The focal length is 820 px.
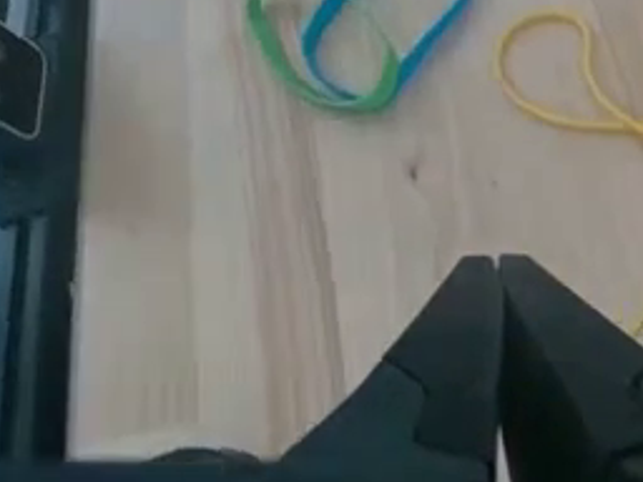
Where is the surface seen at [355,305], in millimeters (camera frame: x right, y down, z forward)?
(10, 18, 230)

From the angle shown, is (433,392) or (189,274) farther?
(189,274)

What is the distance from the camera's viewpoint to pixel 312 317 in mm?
235

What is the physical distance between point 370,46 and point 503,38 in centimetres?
4.5

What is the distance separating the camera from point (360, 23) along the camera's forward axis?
0.879 ft

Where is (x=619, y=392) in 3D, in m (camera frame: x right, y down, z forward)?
(0.025, 0.013, 0.067)

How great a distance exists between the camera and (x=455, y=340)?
7.9 cm

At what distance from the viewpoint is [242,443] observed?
0.757ft

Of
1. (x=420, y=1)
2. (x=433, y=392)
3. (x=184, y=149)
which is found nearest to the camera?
(x=433, y=392)

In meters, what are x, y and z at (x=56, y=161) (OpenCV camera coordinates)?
(-0.093, -0.029, 0.301)

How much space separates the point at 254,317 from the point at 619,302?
10.4 centimetres

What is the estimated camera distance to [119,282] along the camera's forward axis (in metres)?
0.273

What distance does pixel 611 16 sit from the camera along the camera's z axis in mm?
226

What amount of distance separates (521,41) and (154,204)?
0.430ft

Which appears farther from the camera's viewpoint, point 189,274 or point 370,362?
point 189,274

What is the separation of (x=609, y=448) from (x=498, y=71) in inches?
7.42

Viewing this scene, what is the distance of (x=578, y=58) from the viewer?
0.226m

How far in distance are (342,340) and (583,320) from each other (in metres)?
0.148

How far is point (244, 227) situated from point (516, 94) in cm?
9.3

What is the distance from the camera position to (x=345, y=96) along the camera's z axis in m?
0.258

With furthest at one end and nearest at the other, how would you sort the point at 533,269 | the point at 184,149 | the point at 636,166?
1. the point at 184,149
2. the point at 636,166
3. the point at 533,269

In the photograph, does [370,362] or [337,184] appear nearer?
[370,362]

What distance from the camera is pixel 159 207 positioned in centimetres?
27.7
